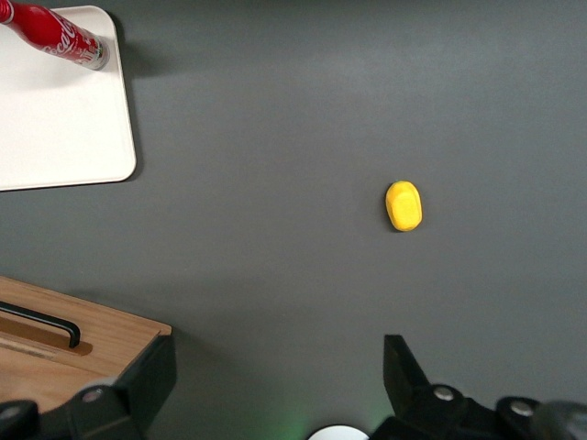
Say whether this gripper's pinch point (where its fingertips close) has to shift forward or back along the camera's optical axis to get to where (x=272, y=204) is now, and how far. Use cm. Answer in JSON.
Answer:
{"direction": "forward", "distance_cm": 43.6}

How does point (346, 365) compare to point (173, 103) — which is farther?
point (346, 365)

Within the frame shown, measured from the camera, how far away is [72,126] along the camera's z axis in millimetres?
576

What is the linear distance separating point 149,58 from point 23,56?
8.02 inches

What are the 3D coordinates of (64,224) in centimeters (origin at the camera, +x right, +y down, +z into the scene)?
(-40.3, 0.6, 60.5)

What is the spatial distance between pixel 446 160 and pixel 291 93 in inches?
10.77

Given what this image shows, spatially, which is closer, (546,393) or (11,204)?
(11,204)

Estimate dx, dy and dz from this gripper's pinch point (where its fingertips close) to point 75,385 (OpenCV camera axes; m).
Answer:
(-0.272, 0.156, 0.289)

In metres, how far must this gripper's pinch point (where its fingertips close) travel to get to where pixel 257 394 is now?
0.571

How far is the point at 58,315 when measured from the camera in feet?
1.842

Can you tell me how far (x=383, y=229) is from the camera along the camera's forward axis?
595mm

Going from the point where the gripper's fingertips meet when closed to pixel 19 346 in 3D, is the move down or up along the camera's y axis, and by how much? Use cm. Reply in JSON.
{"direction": "down", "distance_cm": 11.8}

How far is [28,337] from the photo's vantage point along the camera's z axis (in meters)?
0.491

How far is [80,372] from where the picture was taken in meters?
0.464

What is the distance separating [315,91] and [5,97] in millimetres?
506

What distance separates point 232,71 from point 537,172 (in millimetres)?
520

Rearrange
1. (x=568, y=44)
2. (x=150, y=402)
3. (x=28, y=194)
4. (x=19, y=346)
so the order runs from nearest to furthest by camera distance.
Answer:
(x=150, y=402) → (x=19, y=346) → (x=568, y=44) → (x=28, y=194)

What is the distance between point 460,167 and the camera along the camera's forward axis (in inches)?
22.62

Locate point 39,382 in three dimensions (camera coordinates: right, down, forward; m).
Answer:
(-0.319, 0.201, 0.433)

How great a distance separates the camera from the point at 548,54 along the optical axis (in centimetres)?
54.3

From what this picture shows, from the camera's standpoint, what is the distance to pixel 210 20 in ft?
1.783

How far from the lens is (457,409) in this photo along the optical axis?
8.9 centimetres

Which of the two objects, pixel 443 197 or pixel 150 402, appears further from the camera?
pixel 443 197

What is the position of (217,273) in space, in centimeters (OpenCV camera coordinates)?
(-13.9, 9.2, 61.4)

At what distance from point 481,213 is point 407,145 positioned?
17.1cm

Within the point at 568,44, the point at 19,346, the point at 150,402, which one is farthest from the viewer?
the point at 568,44

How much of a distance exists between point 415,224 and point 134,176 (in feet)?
1.530
